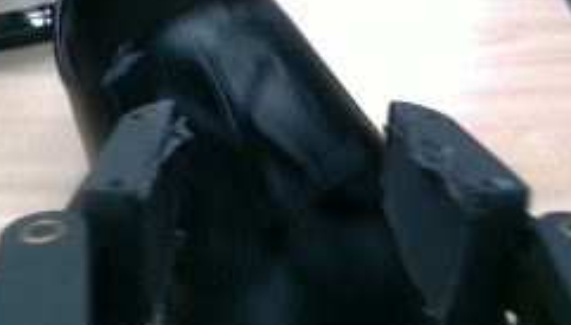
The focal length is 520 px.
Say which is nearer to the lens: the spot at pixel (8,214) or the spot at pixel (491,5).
The spot at pixel (8,214).
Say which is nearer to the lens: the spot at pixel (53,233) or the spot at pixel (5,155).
The spot at pixel (53,233).
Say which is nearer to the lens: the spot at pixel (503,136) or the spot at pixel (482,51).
The spot at pixel (503,136).
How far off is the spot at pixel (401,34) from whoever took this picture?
0.300 m.
